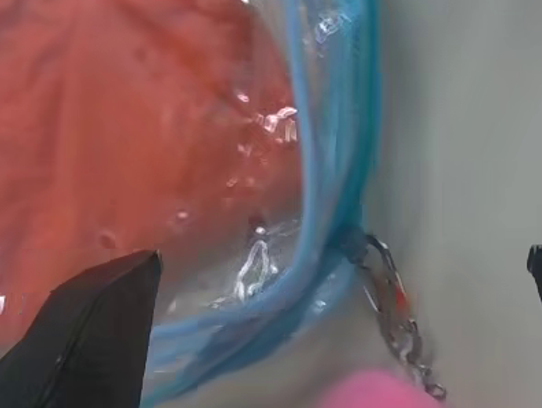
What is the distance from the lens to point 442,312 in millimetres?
134

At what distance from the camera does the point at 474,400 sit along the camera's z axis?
0.121m

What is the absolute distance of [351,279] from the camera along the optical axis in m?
0.145

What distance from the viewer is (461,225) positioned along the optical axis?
0.141 meters

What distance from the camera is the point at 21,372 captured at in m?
0.062

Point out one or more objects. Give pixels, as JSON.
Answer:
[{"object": "short chain", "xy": [393, 318]}]

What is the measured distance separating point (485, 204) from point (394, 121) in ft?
0.113

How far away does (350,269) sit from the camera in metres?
0.145

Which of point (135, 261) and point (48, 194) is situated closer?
point (135, 261)

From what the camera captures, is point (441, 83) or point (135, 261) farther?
point (441, 83)

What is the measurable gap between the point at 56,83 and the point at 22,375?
0.111m

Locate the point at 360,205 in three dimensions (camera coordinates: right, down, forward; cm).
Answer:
(2.5, 0.0, 14.9)

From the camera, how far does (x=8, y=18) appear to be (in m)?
0.164

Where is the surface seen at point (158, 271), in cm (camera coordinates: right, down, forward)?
(-2.0, 1.2, 9.6)

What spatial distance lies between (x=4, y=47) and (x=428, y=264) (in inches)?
5.39

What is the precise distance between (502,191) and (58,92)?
12.3cm

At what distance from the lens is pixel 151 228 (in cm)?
13.6
